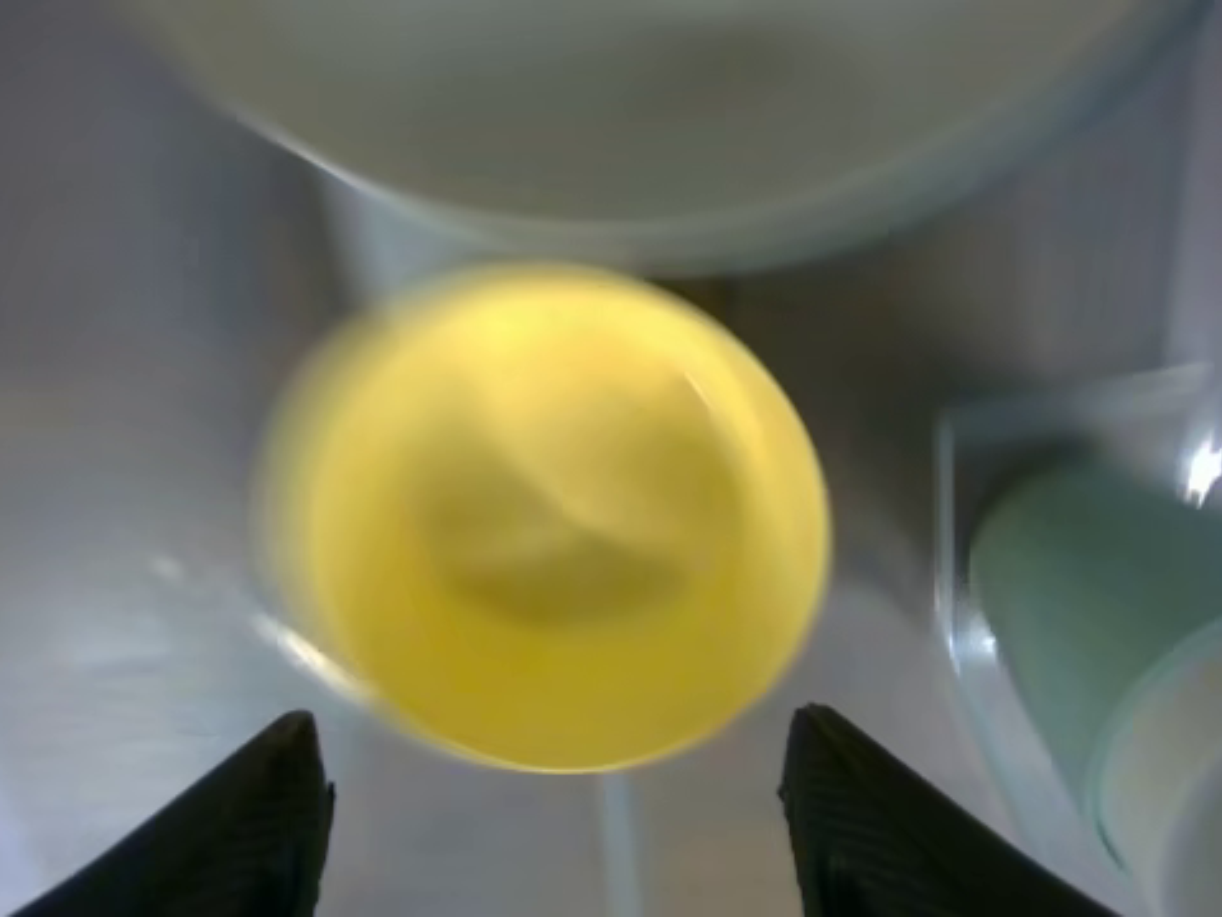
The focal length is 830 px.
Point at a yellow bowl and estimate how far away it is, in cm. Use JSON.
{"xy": [551, 510], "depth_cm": 22.9}
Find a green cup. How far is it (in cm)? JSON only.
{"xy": [1174, 663], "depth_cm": 13.2}
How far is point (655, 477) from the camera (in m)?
0.223
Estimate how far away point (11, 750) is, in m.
0.278
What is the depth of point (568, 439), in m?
0.222
